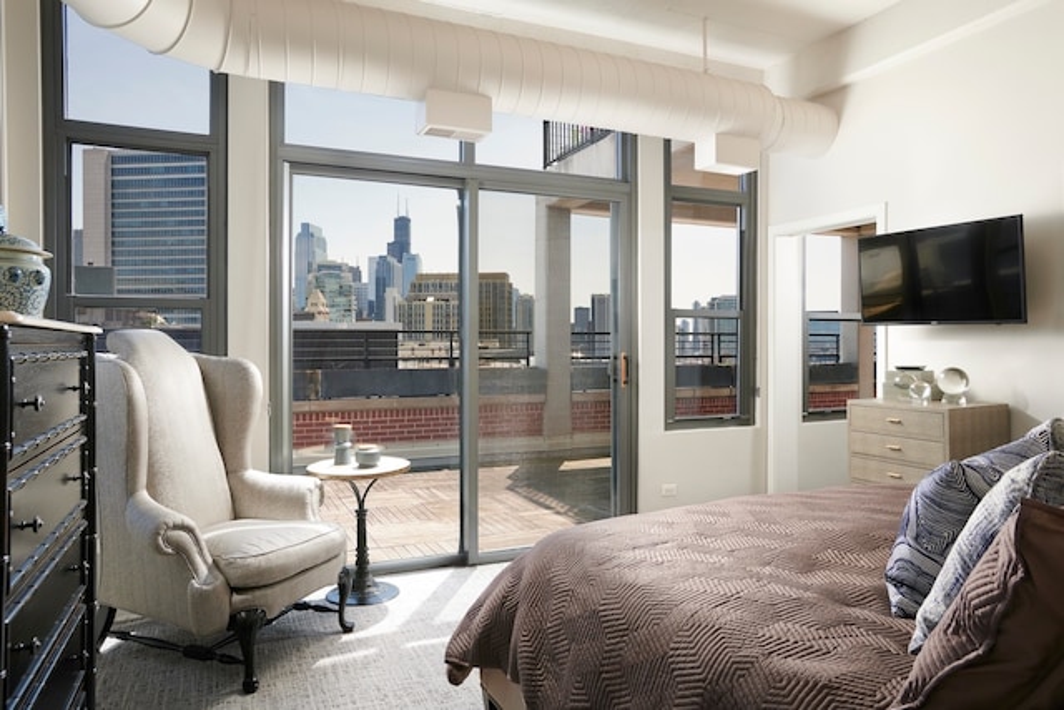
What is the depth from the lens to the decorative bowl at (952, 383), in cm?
384.4
